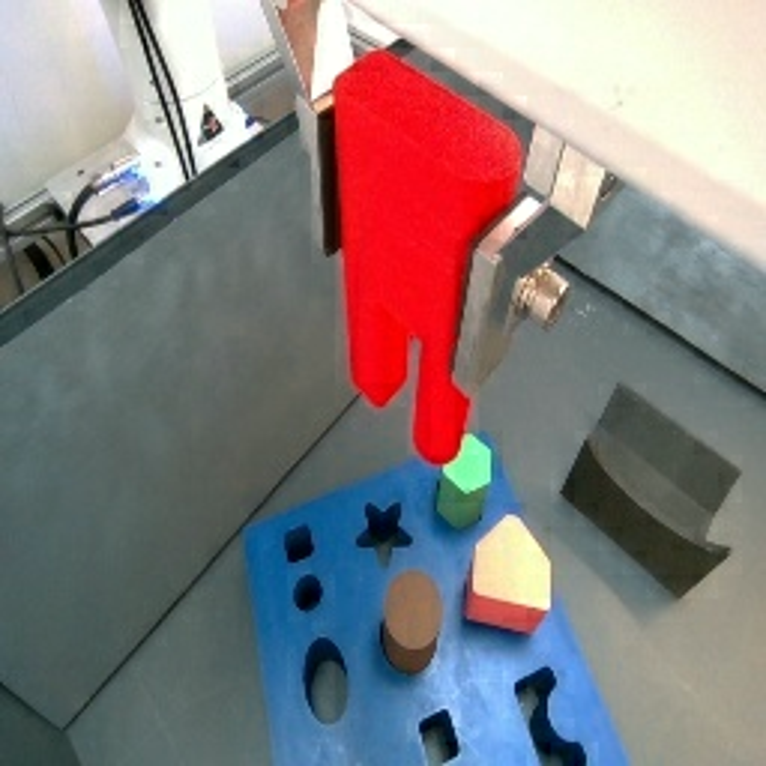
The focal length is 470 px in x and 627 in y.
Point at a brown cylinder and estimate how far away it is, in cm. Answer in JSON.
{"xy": [408, 620], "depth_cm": 31.1}
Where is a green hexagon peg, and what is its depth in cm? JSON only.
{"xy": [462, 480], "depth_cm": 35.7}
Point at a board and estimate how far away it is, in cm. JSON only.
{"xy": [321, 570], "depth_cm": 37.9}
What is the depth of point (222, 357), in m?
0.43
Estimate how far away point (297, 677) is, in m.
0.34
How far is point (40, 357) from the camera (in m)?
0.36
